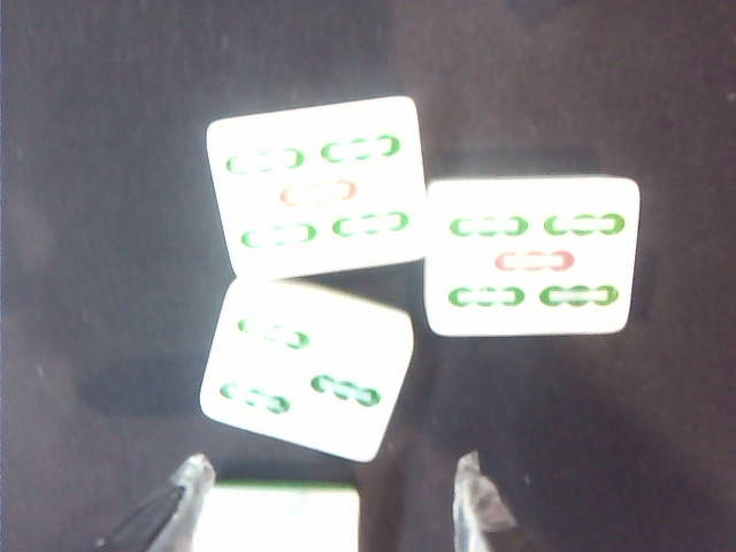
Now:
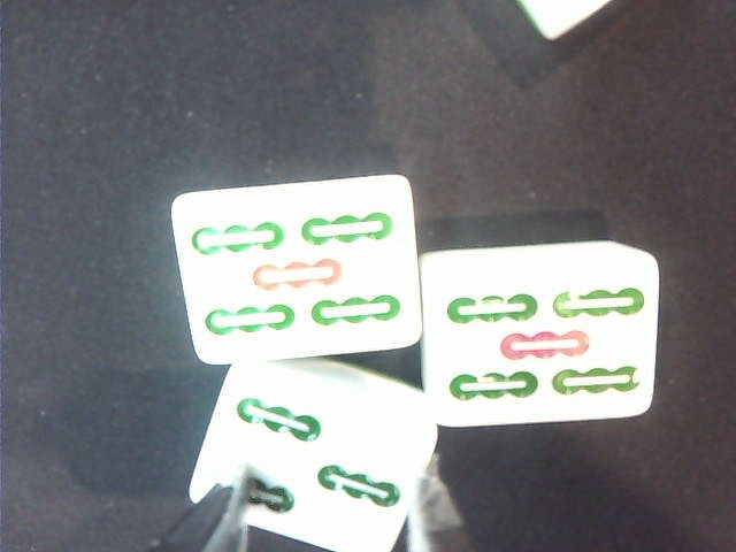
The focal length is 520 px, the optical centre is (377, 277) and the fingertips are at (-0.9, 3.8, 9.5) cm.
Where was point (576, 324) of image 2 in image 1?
[563, 244]
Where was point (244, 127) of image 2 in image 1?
[273, 55]
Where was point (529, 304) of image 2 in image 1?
[522, 225]
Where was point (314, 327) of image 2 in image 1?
[335, 240]
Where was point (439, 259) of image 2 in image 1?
[445, 183]
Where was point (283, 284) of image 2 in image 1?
[306, 202]
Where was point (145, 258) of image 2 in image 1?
[182, 176]
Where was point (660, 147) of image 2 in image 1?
[653, 89]
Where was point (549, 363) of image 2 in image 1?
[537, 279]
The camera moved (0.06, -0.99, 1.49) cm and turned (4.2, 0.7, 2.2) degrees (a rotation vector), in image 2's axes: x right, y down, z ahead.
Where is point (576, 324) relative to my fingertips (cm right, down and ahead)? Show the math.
Match in image 1: (563, 244)
Lens distortion: small
Without the rotation = (563, 244) rotated by (-4.2, -0.7, -2.2) degrees = (555, 275)
Shift in y = 275 - 324 = -49 px
Pixels from centre = 275 - 277 = -2 px
Depth = (focal length * move down - pixels from centre * move ahead) / shift = (520 * (-0.99) - (-2) * 1.49) / (-49) = (-514.8 - (-2.98)) / (-49) = -511.82 / (-49) = 10.4 cm
Right of the camera = (x - centre x) * depth / focal length = (576 - 377) * 10.4 / 520 = 4.0 cm
Down from the camera = (y - centre y) * depth / focal length = (324 - 277) * 10.4 / 520 = 0.9 cm
Offset = (right, down, depth) - fingertips = (4.0, 0.9, 10.4) - (-0.9, 3.8, 9.5) = (4.9, -2.9, 0.9) cm
Would the fingertips close on that exact spot? no
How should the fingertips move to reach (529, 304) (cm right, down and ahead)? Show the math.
Match in image 1: (522, 225)
Lens distortion: small
Without the rotation = (522, 225) rotated by (-4.2, -0.7, -2.2) degrees = (513, 258)
Shift in y = 258 - 304 = -46 px
Pixels from centre = 258 - 277 = -19 px
Depth = (focal length * move down - pixels from centre * move ahead) / shift = (520 * (-0.99) - (-19) * 1.49) / (-46) = (-514.8 - (-28.31)) / (-46) = -486.49 / (-46) = 10.6 cm
Right of the camera = (x - centre x) * depth / focal length = (529 - 377) * 10.6 / 520 = 3.1 cm
Down from the camera = (y - centre y) * depth / focal length = (304 - 277) * 10.6 / 520 = 0.6 cm
Offset = (right, down, depth) - fingertips = (3.1, 0.6, 10.6) - (-0.9, 3.8, 9.5) = (4.0, -3.2, 1.1) cm
Would the fingertips close on that exact spot? no
